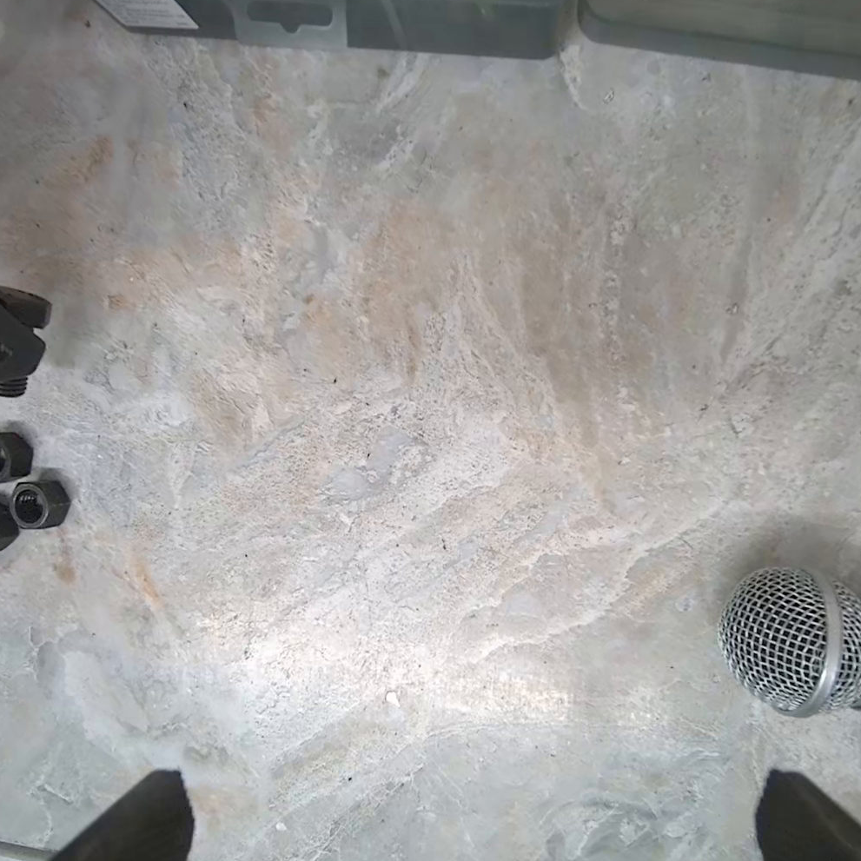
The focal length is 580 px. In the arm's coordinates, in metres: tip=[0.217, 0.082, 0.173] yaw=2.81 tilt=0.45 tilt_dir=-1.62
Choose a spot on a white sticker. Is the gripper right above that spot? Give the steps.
White sticker: at (139, 4)
Going straight down, the gripper lands at: (516, 578)
Offset right in the picture ≈ -0.146 m
Offset up in the picture ≈ 0.219 m
Picture right, in the arm's axes = (cos(yaw), sin(yaw)) = (cos(2.81), sin(2.81)) = (-0.946, 0.326)
Picture up, in the arm's axes = (-sin(yaw), cos(yaw)) = (-0.326, -0.946)
Move = offset right * picture right + offset up * picture up = -0.146 * (-0.946, 0.326) + 0.219 * (-0.326, -0.946) = (0.067, -0.255) m
New position = tip + move = (0.217, 0.082) + (0.067, -0.255) = (0.284, -0.173) m
Length of the move = sqrt(0.067^2 + (-0.255)^2) = 0.264 m
Lined up (within 0.02 m)? 0.264 >= 0.02, so no
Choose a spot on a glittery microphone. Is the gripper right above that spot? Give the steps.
Glittery microphone: at (801, 650)
Going straight down, the gripper lands at: (516, 578)
Offset right in the picture ≈ 0.099 m
Offset up in the picture ≈ -0.011 m
Picture right, in the arm's axes = (cos(yaw), sin(yaw)) = (cos(2.81), sin(2.81)) = (-0.946, 0.326)
Picture up, in the arm's axes = (-sin(yaw), cos(yaw)) = (-0.326, -0.946)
Move = offset right * picture right + offset up * picture up = 0.099 * (-0.946, 0.326) + (-0.011) * (-0.326, -0.946) = (-0.090, 0.043) m
New position = tip + move = (0.217, 0.082) + (-0.090, 0.043) = (0.127, 0.125) m
Length of the move = sqrt((-0.090)^2 + 0.043^2) = 0.100 m
Lined up (within 0.02 m)? 0.100 >= 0.02, so no
